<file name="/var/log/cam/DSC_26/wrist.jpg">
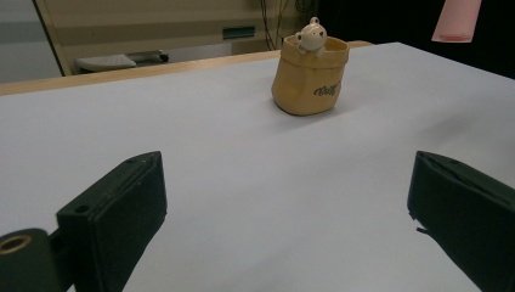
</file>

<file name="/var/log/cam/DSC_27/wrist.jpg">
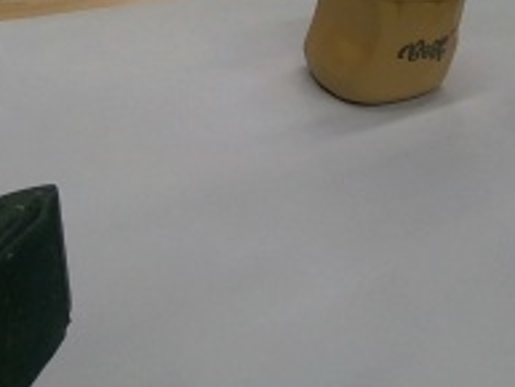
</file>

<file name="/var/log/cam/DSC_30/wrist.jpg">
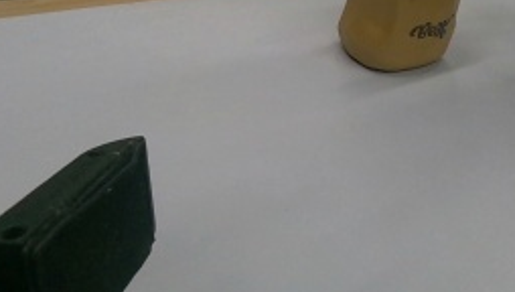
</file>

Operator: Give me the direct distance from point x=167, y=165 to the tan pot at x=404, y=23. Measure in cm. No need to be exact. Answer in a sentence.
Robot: Between point x=167, y=165 and the tan pot at x=404, y=23, the distance is 18 cm.
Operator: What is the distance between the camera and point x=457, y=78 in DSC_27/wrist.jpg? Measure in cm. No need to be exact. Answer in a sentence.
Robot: Point x=457, y=78 in DSC_27/wrist.jpg appears at a camera distance of 35 cm.
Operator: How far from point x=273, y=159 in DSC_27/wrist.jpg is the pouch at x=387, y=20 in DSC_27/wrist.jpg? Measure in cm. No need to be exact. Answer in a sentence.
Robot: Going straight from the pouch at x=387, y=20 in DSC_27/wrist.jpg to point x=273, y=159 in DSC_27/wrist.jpg covers 9 cm.
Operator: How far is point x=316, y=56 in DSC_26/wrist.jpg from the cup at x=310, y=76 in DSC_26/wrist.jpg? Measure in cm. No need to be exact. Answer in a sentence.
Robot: A straight line from point x=316, y=56 in DSC_26/wrist.jpg to the cup at x=310, y=76 in DSC_26/wrist.jpg would be 2 cm long.
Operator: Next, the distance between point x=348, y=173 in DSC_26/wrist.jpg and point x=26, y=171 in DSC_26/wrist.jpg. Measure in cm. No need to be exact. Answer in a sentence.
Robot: Between point x=348, y=173 in DSC_26/wrist.jpg and point x=26, y=171 in DSC_26/wrist.jpg, the distance is 27 cm.
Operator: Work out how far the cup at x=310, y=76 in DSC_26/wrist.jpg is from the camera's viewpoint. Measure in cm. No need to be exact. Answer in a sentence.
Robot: The cup at x=310, y=76 in DSC_26/wrist.jpg is at a depth of 29 cm.
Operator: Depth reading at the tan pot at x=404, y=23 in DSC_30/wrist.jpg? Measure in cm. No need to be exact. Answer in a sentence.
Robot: The distance from the camera to the tan pot at x=404, y=23 in DSC_30/wrist.jpg is 28 cm.
